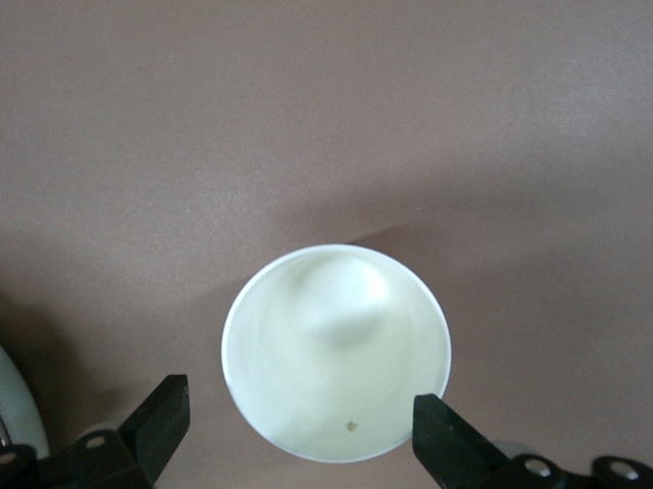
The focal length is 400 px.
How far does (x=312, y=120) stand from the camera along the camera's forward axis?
0.207 meters

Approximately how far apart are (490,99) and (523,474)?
17.3 centimetres

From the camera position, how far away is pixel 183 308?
217mm

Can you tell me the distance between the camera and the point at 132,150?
0.694 ft

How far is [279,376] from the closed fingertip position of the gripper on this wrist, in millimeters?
22

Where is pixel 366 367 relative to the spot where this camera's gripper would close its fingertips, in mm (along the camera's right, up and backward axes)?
(29, 4, -30)

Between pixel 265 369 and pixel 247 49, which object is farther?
pixel 247 49

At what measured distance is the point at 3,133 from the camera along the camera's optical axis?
213 millimetres

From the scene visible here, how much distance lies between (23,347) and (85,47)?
16.9cm

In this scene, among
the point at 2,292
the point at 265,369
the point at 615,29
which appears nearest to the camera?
the point at 265,369

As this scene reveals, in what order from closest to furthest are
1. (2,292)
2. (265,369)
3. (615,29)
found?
(265,369) → (615,29) → (2,292)

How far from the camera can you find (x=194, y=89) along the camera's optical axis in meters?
0.208

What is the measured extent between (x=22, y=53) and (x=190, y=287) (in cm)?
15.3

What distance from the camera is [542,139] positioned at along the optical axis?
0.667ft

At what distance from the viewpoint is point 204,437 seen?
0.223 m

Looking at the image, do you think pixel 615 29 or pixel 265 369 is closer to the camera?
pixel 265 369

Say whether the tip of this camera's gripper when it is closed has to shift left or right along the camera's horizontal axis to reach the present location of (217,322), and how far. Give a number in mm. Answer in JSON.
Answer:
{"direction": "left", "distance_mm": 51}

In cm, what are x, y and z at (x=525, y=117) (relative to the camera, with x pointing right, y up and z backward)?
(10.1, 6.8, -20.3)

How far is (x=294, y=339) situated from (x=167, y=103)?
14.1 cm

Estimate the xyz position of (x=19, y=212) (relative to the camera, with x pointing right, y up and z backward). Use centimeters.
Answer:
(-17.1, 2.0, -21.6)

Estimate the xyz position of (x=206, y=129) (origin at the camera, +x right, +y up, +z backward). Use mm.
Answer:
(-65, 63, -209)

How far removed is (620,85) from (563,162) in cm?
4.7

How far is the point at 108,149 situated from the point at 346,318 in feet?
0.514

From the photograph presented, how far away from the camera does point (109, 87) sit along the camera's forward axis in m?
0.209

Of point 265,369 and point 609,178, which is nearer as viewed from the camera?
point 265,369

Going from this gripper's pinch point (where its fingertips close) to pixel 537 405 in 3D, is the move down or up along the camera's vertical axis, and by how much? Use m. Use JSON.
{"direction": "down", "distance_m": 0.024}

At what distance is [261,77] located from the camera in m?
0.206
